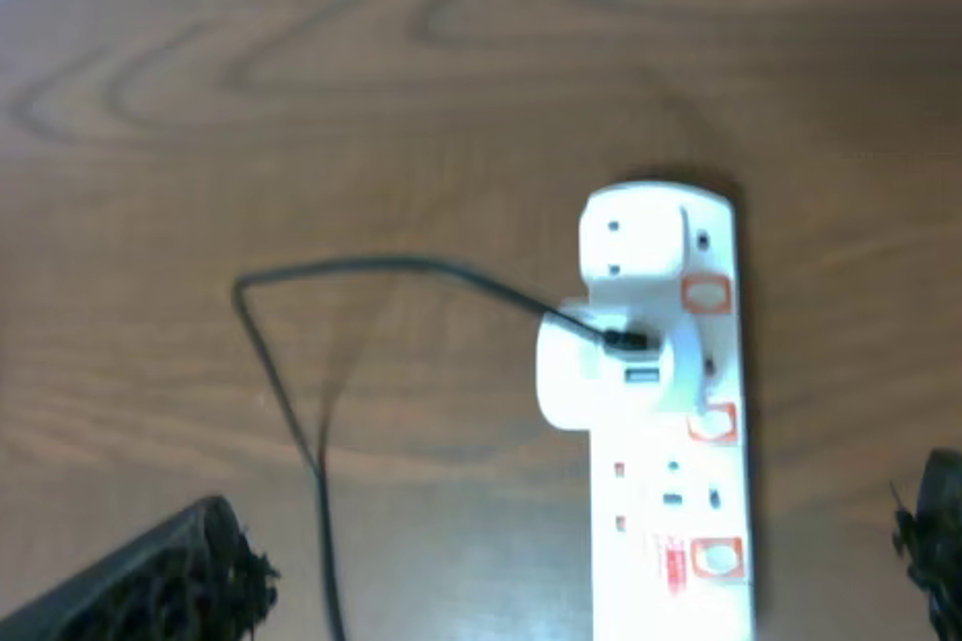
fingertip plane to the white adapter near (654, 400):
14.6 centimeters
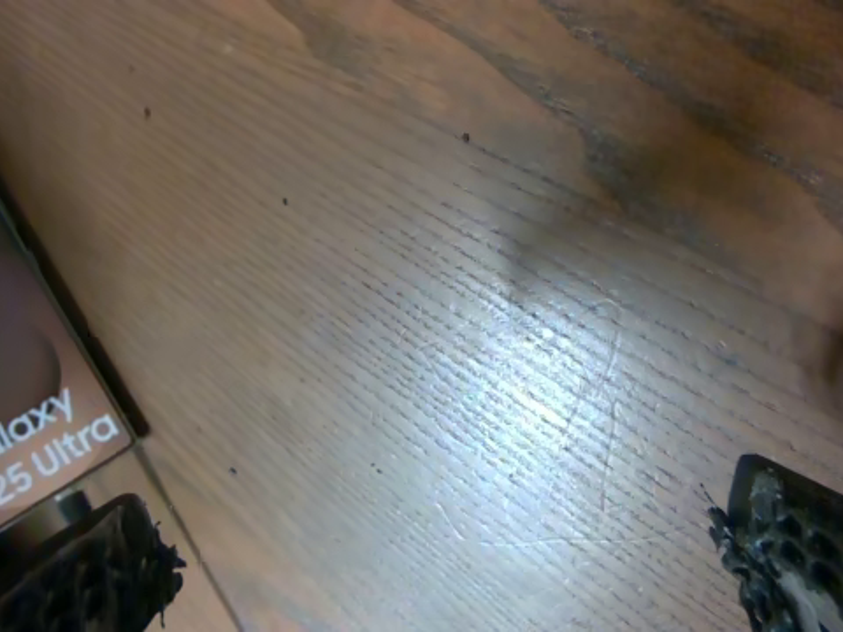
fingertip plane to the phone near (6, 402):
13.2 centimeters
